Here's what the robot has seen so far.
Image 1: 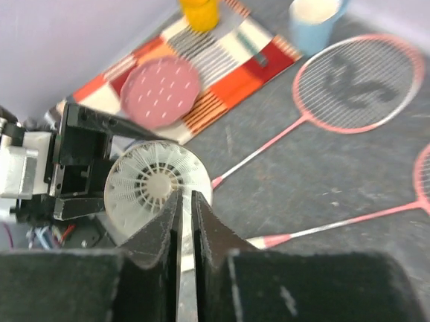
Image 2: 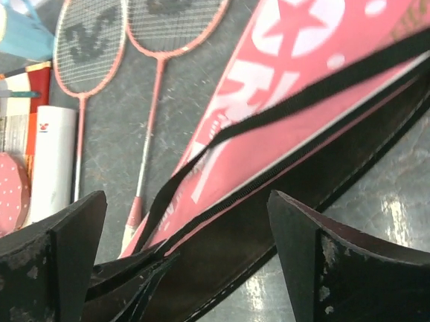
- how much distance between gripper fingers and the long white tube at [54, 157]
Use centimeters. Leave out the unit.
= 43.4
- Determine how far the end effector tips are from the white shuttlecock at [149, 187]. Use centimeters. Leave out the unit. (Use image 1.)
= 4.3
